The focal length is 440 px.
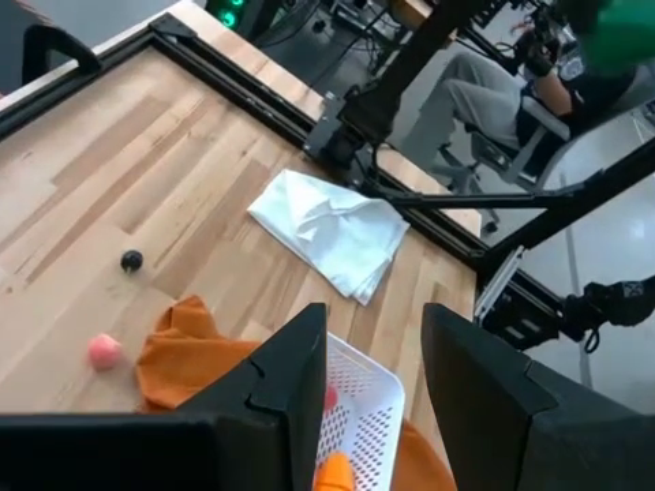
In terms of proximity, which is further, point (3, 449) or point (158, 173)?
point (158, 173)

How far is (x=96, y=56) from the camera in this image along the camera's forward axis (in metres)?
0.637

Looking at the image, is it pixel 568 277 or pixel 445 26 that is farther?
pixel 568 277

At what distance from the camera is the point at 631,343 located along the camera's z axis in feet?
9.635

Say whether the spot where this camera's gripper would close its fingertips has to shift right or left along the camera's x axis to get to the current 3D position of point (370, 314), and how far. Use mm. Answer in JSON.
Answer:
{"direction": "right", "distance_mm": 54}

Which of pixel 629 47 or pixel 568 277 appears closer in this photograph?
pixel 629 47

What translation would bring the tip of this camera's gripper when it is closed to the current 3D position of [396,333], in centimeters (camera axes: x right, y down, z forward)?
(9.5, 11.8, 58.2)

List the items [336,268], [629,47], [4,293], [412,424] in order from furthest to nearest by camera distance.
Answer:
[336,268], [412,424], [4,293], [629,47]

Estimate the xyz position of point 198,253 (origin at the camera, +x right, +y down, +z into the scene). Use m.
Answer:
(-0.171, 0.010, 0.592)

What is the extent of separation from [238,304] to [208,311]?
0.043m

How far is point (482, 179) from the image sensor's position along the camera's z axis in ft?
8.588

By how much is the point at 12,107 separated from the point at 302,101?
478 millimetres

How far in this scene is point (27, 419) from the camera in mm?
36

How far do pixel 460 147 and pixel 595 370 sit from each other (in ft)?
5.059

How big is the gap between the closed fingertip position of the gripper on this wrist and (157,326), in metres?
0.452

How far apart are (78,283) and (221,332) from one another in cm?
16.9

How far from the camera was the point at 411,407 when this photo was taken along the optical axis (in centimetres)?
63.3

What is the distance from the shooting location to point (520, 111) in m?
1.991

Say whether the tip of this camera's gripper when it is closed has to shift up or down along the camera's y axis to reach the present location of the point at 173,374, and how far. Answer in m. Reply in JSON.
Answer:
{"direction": "down", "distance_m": 0.120}

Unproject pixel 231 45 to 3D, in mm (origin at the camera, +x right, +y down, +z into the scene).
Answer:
(-183, -382, 850)

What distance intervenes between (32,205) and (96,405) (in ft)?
0.803

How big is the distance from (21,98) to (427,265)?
66.4 centimetres

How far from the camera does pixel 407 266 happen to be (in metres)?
0.789

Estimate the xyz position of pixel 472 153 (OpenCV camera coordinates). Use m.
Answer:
(0.746, -0.472, 2.243)

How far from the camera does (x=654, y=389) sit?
276.9 centimetres

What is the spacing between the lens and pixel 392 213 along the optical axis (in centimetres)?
82.5

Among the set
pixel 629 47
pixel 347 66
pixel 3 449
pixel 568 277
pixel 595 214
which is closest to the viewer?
pixel 3 449
